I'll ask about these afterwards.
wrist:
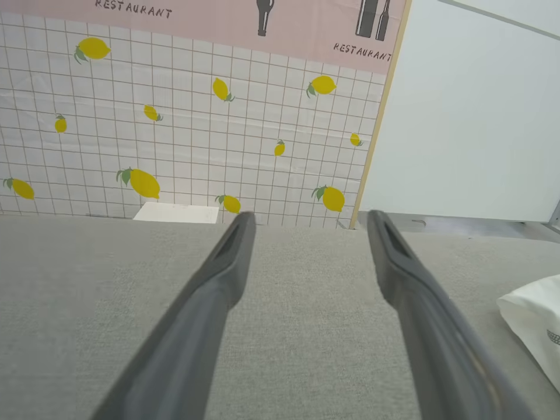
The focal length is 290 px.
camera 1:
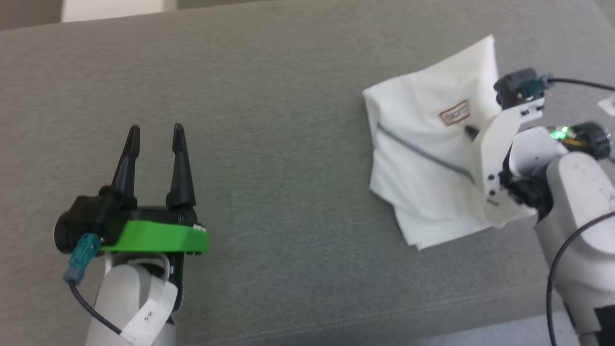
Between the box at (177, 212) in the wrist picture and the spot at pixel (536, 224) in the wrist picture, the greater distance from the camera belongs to the spot at pixel (536, 224) in the wrist picture.
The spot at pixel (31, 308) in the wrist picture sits 25 cm from the camera.
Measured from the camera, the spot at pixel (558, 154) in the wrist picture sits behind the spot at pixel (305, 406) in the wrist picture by 95 cm.
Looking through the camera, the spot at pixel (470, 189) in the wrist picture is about 117 cm away.
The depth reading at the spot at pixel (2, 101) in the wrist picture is 73 cm.
